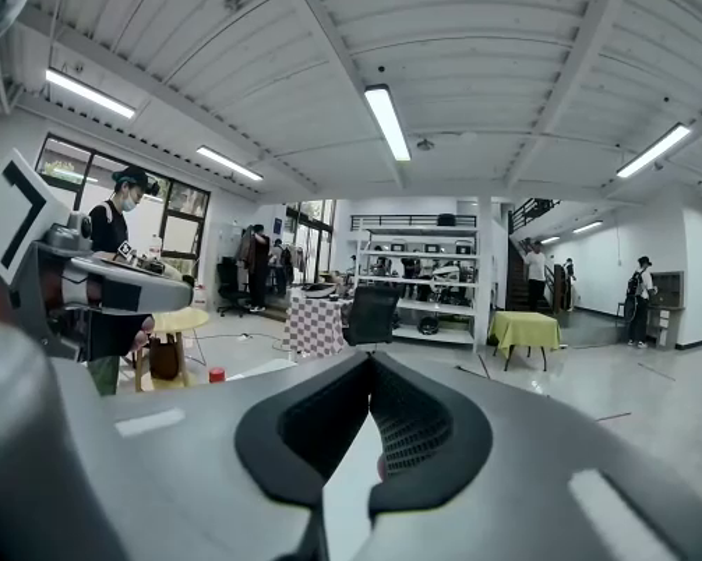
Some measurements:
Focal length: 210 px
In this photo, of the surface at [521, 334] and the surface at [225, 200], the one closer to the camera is the surface at [521, 334].
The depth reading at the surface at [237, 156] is 10.8 feet.
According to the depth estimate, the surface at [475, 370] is 7.4 feet from the camera.
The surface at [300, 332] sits 7.5 feet from the camera.
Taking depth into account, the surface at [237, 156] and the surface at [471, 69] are 12.5 feet apart.
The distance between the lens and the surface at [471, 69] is 3.6 feet.
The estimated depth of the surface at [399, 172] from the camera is 10.5 feet.
